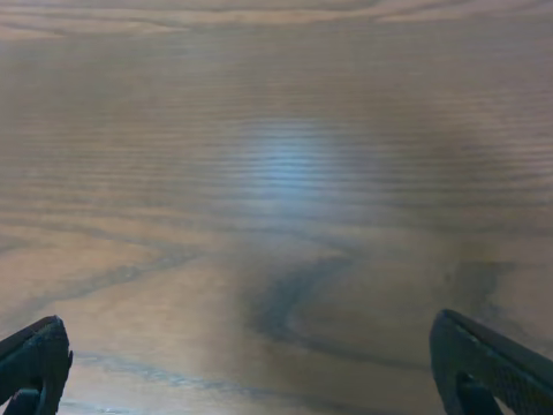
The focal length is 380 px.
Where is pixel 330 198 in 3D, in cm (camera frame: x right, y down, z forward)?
(2.9, -0.5, 21.2)

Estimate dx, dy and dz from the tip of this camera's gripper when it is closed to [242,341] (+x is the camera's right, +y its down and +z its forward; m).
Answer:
(-0.007, 0.030, 0.084)

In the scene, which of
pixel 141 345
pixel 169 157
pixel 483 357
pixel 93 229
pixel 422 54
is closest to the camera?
pixel 483 357

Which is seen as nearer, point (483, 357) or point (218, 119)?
point (483, 357)

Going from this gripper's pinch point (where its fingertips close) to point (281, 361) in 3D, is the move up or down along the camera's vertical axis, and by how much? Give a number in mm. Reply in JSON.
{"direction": "down", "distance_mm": 37}

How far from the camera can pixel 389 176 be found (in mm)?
216

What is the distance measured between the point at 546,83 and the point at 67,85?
0.317m

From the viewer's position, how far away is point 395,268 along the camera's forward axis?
19.3 centimetres

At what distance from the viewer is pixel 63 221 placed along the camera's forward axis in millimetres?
210

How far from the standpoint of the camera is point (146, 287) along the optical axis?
191 mm

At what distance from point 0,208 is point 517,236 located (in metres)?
0.293

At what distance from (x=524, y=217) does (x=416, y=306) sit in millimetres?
76

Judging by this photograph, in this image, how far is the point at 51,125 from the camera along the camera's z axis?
24.3 centimetres

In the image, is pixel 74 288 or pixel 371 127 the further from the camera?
pixel 371 127

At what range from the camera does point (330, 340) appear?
178 mm

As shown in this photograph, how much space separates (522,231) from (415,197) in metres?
0.053

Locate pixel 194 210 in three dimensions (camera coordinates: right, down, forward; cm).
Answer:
(-4.7, 0.2, 21.1)

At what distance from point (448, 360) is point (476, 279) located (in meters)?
0.118

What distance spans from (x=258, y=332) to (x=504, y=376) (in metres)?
0.125

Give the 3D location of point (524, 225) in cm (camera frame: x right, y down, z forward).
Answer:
(12.6, 0.9, 20.1)

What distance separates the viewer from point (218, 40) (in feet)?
0.891

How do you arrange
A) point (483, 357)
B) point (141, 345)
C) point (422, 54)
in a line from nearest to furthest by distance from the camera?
point (483, 357)
point (141, 345)
point (422, 54)

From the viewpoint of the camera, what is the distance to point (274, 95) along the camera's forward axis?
246mm

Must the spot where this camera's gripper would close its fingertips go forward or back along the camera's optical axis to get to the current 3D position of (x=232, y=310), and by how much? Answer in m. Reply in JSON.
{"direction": "forward", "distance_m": 0.091}

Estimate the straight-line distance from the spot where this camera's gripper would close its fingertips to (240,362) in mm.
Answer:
89

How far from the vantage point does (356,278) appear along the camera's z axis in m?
0.191

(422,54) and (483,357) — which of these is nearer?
(483,357)
